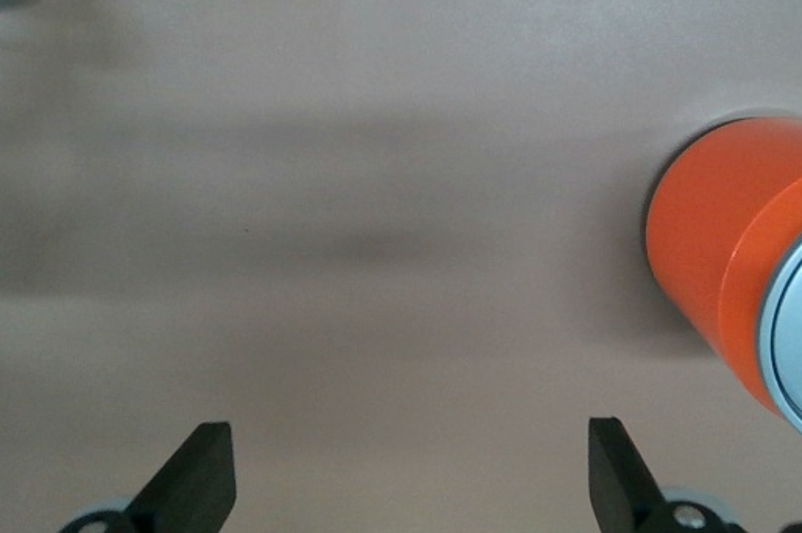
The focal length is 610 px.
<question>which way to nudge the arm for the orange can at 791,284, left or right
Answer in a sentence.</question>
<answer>With respect to the fingers, the orange can at 791,284 is located on the right.</answer>
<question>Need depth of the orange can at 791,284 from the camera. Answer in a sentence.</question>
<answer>The image puts the orange can at 791,284 at a depth of 31.5 cm.</answer>
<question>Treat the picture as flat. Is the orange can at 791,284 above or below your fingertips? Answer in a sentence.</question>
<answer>The orange can at 791,284 appears above the fingertips in the picture.</answer>
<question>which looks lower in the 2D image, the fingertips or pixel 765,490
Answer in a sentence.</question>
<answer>Pixel 765,490 is lower in the 2D image.</answer>
